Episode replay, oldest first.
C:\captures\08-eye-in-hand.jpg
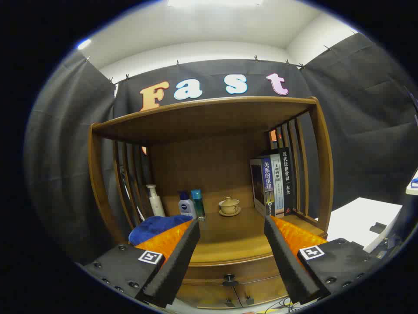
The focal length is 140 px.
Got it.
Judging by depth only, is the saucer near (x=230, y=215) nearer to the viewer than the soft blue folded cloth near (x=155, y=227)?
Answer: Nope.
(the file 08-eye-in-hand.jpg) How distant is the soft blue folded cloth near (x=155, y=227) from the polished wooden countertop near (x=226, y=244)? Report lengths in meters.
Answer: 0.216
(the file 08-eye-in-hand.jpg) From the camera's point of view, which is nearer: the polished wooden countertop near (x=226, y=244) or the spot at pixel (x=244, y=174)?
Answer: polished wooden countertop near (x=226, y=244)
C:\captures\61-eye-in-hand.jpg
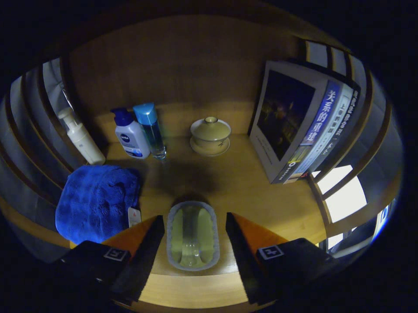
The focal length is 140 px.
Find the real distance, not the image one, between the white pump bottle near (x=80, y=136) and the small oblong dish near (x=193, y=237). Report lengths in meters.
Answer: 0.308
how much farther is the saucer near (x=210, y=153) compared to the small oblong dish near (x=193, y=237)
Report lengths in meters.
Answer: 0.156
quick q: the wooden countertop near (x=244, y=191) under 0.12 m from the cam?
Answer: Nope.
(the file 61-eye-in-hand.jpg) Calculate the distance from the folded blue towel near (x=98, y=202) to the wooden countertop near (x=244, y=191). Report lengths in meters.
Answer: 0.257
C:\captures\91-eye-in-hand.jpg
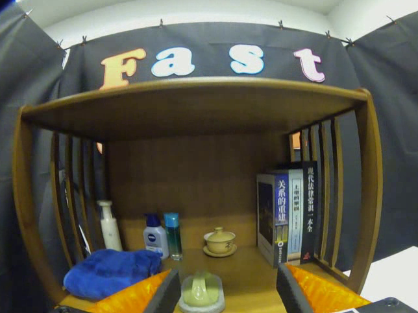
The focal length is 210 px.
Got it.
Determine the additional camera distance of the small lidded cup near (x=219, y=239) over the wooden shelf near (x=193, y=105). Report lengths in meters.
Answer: 0.150
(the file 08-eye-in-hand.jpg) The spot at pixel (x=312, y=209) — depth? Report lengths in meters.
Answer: 0.806
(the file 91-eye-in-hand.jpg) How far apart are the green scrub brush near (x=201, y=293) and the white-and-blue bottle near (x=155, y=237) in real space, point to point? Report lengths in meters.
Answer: 0.265
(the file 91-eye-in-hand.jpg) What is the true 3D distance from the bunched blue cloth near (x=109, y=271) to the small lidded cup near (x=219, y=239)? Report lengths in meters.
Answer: 0.281
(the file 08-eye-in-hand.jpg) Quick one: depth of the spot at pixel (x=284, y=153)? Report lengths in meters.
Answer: 0.422
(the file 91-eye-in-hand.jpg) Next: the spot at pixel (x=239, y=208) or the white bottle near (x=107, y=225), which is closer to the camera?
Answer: white bottle near (x=107, y=225)
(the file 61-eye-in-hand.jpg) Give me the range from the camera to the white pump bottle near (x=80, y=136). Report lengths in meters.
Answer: 0.209
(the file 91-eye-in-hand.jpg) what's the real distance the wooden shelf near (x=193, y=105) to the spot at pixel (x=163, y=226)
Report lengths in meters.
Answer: 0.389
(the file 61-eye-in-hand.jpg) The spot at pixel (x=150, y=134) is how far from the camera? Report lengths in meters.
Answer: 0.249
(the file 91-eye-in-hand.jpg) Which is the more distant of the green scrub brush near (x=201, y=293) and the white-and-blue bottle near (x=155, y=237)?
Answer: white-and-blue bottle
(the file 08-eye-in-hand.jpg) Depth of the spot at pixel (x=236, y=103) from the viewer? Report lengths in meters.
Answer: 0.269
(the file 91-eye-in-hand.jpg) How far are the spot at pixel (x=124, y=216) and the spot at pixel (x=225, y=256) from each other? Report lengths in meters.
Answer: 0.326
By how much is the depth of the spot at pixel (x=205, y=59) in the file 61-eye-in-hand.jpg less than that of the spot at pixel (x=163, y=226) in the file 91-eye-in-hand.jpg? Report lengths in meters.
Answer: 0.333
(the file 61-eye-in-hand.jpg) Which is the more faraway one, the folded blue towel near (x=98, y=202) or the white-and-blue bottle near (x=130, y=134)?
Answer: white-and-blue bottle
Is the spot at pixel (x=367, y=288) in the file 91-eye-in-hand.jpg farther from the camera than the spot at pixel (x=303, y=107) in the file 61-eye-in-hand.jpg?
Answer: Yep.
